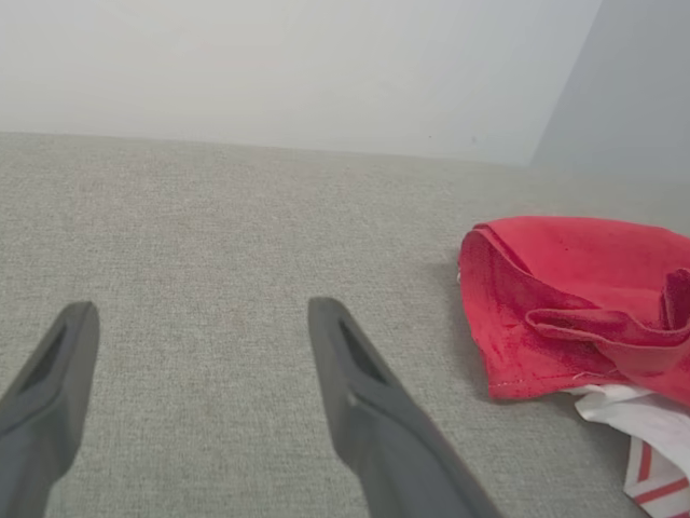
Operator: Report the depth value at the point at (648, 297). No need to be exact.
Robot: 30 centimeters
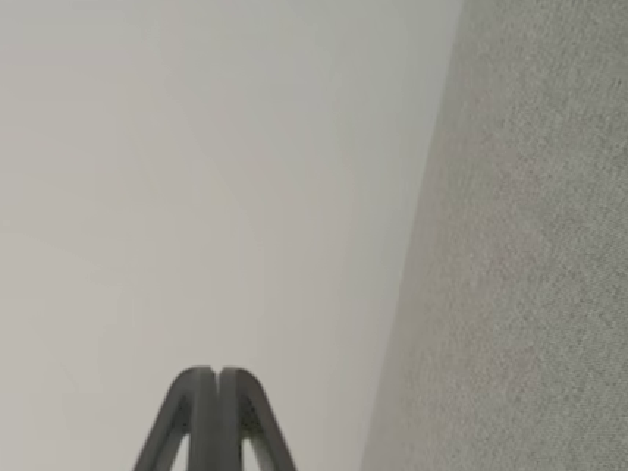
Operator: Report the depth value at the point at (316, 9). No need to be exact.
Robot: 55 centimeters
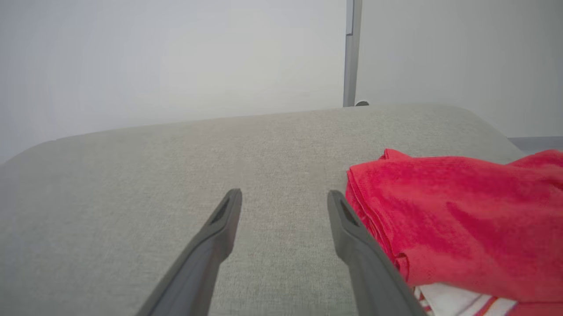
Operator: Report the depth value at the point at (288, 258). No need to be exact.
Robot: 20 centimeters
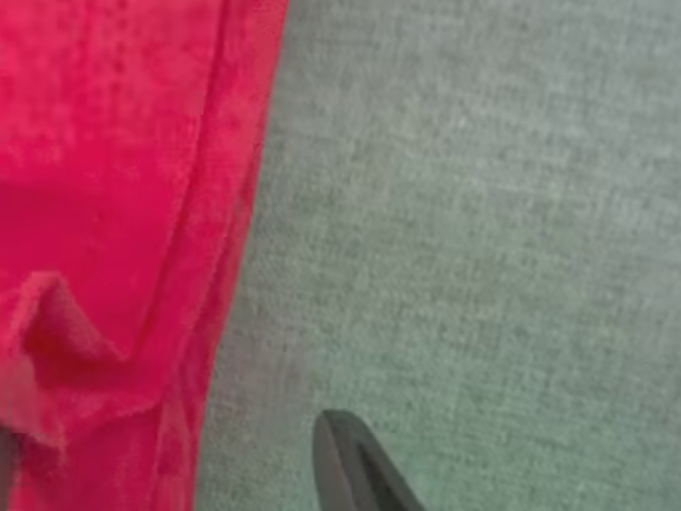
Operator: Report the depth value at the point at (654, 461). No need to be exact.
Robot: 12 centimeters
